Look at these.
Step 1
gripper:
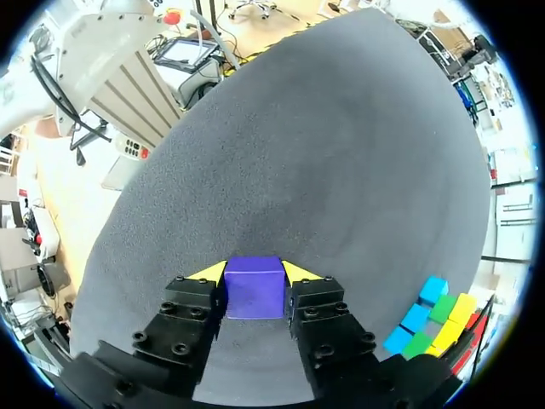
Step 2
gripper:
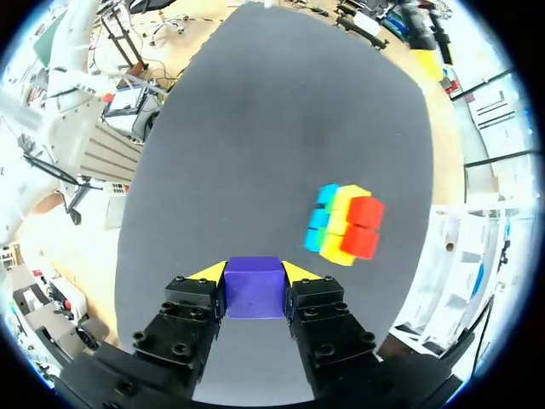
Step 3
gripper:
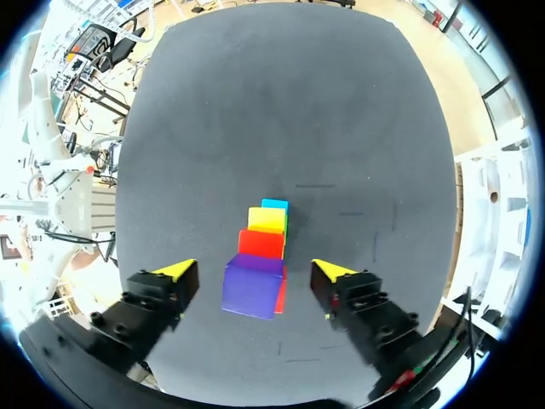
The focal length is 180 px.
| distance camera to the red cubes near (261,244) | 11.7 centimetres |
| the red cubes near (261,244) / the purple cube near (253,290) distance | 3.9 centimetres |
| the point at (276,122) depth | 23.8 centimetres |
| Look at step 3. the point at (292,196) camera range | 23.1 centimetres |
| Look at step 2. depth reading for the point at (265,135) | 26.8 centimetres |
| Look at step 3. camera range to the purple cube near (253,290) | 8.2 centimetres |
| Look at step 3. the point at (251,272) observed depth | 8.3 centimetres |
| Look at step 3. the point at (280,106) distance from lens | 23.8 centimetres |
